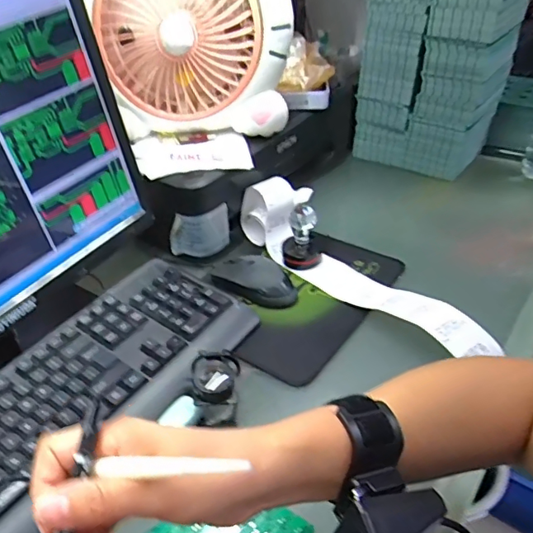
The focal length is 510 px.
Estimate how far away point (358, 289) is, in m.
0.569
